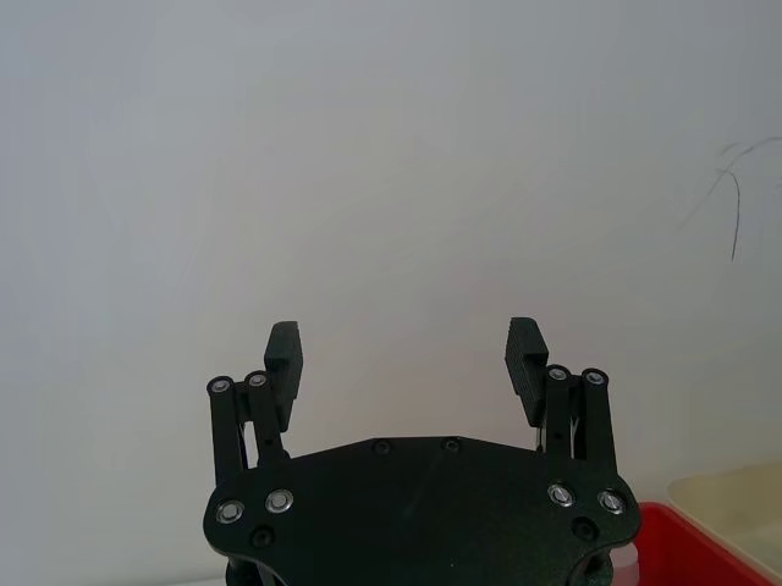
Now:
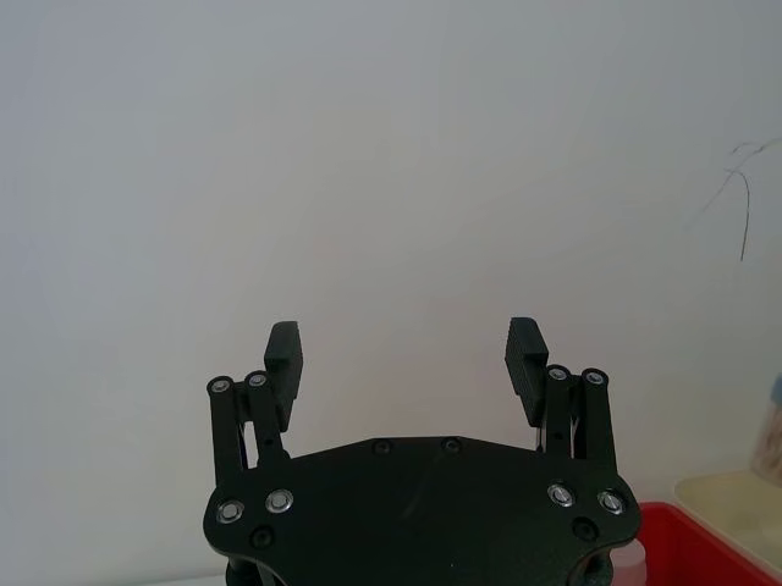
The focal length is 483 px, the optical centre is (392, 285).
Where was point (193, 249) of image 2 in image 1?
[183, 251]
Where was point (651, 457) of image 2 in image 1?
[645, 457]
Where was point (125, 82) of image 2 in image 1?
[113, 82]
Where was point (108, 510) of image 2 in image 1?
[97, 516]
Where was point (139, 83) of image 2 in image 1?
[128, 84]
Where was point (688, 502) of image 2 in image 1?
[681, 502]
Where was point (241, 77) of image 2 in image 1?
[230, 77]
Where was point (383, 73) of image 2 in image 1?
[373, 74]
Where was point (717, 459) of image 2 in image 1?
[710, 459]
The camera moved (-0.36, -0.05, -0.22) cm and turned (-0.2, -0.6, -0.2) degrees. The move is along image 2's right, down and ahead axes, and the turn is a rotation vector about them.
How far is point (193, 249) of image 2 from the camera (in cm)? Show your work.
Same point in image 1: (183, 251)
Lens distortion: small
With the camera's turn undone = (183, 251) rotated by (0.2, 0.6, 0.2) degrees = (189, 249)
Parallax in x = 189 - 193 = -4 px, too small to triangulate
Depth ≈ 47.8 cm
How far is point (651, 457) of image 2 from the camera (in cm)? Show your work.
Same point in image 1: (645, 457)
Lens distortion: small
With the camera's turn undone = (645, 457) rotated by (0.2, 0.6, 0.2) degrees = (651, 457)
Parallax in x = 651 - 651 = 0 px, too small to triangulate
Depth ≈ 59.7 cm
